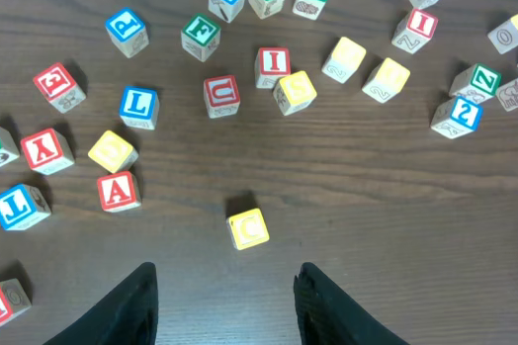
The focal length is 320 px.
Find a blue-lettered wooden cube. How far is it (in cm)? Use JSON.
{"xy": [21, 208], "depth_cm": 27.4}
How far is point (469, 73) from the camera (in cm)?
34.5
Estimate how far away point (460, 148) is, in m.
0.35
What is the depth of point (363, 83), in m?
0.36
